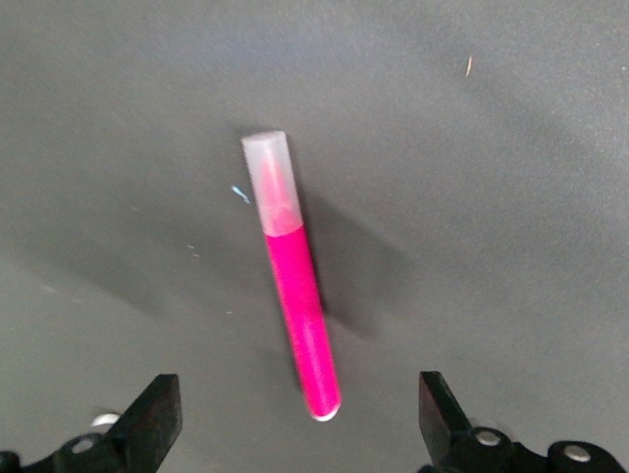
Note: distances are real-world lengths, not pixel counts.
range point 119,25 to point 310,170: 3.2 in
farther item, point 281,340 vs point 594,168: point 281,340
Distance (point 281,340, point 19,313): 5.3 in
